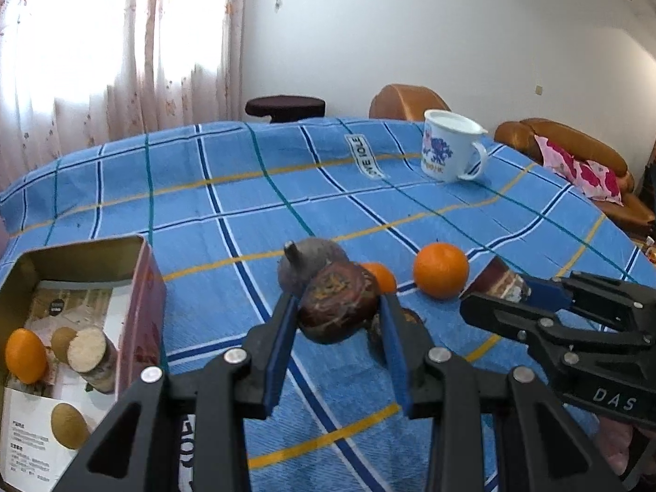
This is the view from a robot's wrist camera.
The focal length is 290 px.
Question: If I want to set a napkin beside the dark purple-brown fruit at 339,300 on the side facing the white printed mug, which side of the dark purple-brown fruit at 339,300 is that in the image, left or right?
Answer: Right

Question: Scanning the image column by column from left to right, which do you reach first, the orange at 440,264 or the dark purple-brown fruit at 339,300?
Answer: The dark purple-brown fruit

Question: With a close-up lens at one fixed working distance, which of the dark purple-brown fruit at 339,300 or the white printed mug would take less scanning to image completely?
Answer: The dark purple-brown fruit

Question: Would it be a mistake to say the white printed mug is bigger than the dark purple-brown fruit at 339,300?
Answer: No

Question: In 'the white printed mug is ___ the camera than the dark purple-brown fruit at 339,300', which phrase, closer to or farther from, would make the sentence right?
Answer: Farther from

Question: If a crop mistakenly cut the orange at 440,264 out of the photo, which half was removed, left or right?
Answer: Right

